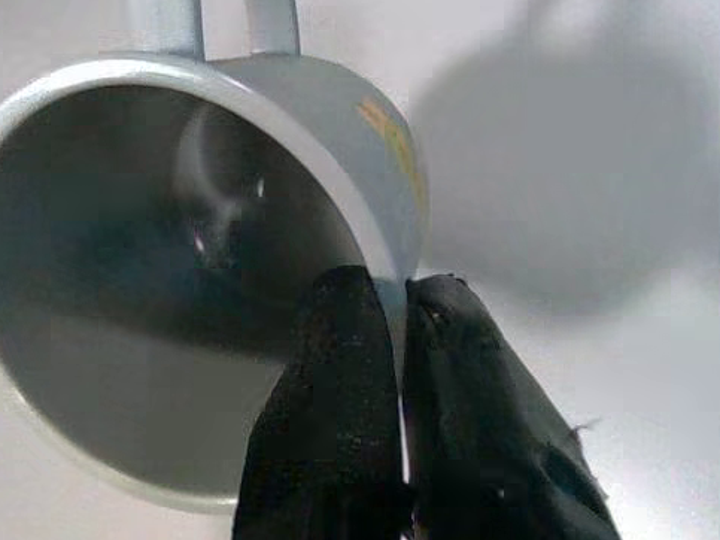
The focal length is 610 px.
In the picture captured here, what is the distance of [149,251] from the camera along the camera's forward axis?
15.2 cm

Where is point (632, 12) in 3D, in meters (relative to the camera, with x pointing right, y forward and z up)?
(0.093, 0.205, 0.087)

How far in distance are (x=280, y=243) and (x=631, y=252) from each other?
0.113 metres

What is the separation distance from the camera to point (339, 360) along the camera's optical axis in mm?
71

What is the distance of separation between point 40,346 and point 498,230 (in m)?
0.156

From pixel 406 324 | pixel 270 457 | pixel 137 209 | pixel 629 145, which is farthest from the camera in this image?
pixel 629 145

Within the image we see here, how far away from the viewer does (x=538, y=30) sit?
0.724 feet

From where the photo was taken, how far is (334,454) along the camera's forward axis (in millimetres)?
62

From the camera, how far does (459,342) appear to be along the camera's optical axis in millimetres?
75

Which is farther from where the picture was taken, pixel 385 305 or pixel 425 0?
pixel 425 0

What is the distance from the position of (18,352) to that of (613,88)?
0.631ft

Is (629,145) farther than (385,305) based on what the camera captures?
Yes

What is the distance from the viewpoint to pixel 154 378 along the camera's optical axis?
0.134 metres

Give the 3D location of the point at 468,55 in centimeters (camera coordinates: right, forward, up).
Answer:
(4.2, 23.3, 8.3)

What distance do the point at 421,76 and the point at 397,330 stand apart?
0.178 meters

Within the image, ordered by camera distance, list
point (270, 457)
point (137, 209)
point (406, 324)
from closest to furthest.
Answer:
1. point (270, 457)
2. point (406, 324)
3. point (137, 209)

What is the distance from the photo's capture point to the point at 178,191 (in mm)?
157

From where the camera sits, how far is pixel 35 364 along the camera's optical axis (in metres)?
0.109

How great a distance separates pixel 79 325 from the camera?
124mm

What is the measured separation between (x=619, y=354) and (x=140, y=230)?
0.488 feet

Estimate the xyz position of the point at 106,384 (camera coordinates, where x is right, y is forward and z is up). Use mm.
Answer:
(-51, 122, -23)

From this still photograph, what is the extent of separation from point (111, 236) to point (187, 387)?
39mm

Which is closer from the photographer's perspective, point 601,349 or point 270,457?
point 270,457
